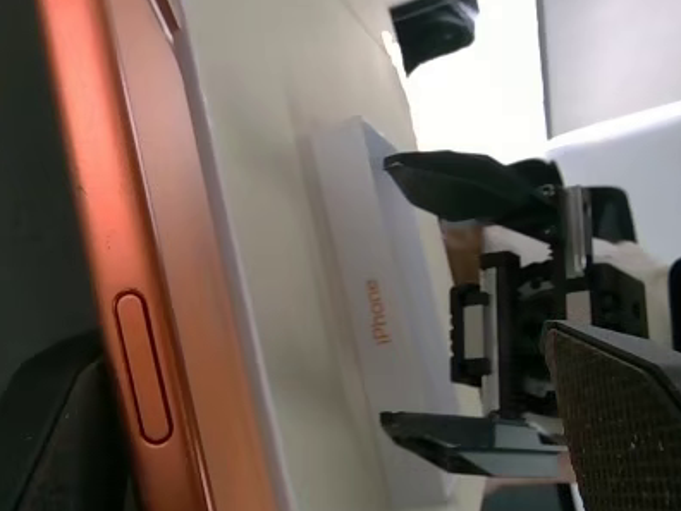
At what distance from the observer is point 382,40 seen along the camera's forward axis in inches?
24.44

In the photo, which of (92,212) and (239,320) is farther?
(239,320)

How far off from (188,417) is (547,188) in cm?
18.3

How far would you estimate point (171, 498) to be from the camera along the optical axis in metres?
0.068

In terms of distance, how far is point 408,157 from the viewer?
0.205 m

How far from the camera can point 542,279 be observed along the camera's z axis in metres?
0.241

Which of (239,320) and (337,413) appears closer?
(239,320)

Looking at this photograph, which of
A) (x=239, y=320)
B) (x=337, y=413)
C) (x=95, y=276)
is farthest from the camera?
(x=337, y=413)

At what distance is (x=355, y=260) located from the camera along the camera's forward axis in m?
0.319

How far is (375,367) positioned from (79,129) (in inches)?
10.10

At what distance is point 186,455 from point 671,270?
0.200 m

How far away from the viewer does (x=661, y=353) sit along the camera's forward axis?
0.082 metres

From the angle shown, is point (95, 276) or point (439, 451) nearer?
point (95, 276)

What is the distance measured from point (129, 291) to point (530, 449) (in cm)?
17.0

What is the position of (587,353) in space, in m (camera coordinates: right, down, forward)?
(0.033, 0.013, 0.093)

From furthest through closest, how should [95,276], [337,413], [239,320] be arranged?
1. [337,413]
2. [239,320]
3. [95,276]

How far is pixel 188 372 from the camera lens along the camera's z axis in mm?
72

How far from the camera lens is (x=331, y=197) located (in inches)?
12.62

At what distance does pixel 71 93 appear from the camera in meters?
0.071

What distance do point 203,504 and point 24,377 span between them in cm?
2.5

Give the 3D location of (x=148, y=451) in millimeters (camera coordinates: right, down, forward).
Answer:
(-20, 20, 68)

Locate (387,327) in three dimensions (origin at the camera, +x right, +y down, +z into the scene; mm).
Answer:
(22, 34, 318)

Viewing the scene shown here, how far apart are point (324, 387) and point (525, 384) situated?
74mm
